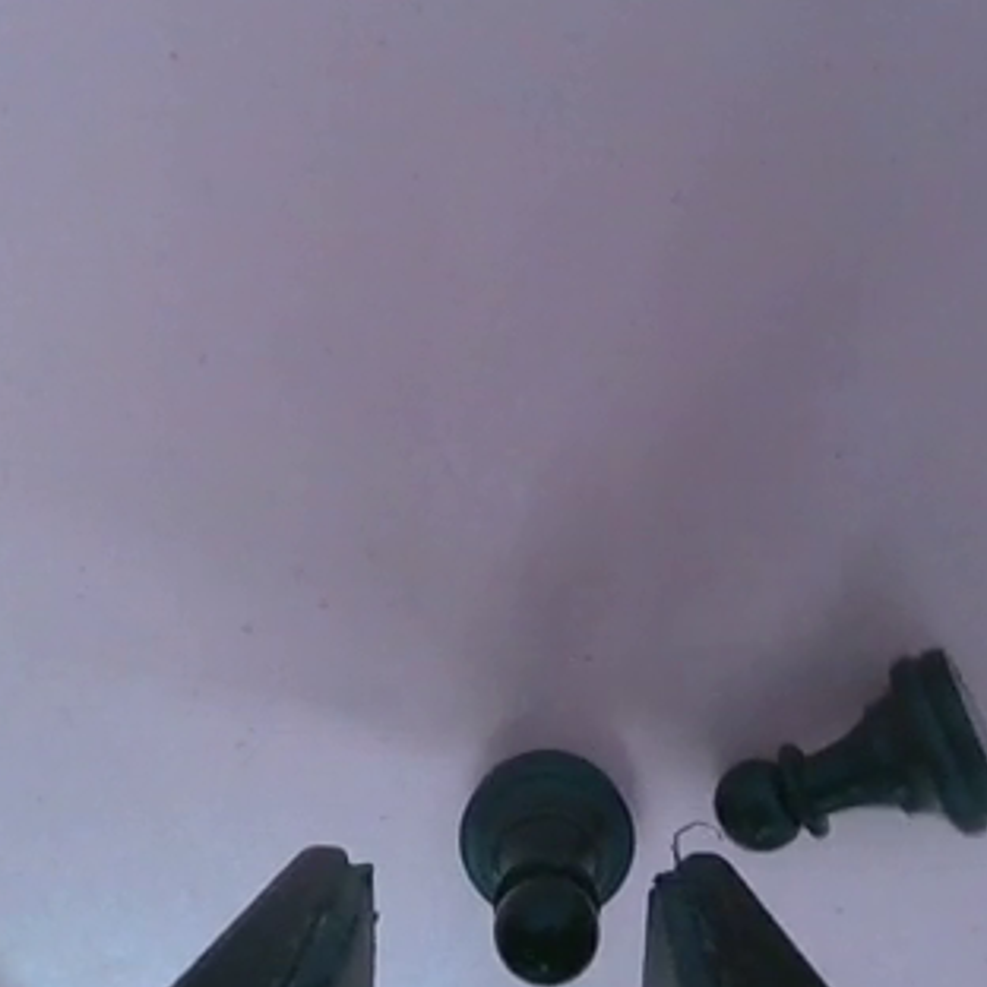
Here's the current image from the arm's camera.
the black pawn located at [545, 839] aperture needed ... 1.5 cm
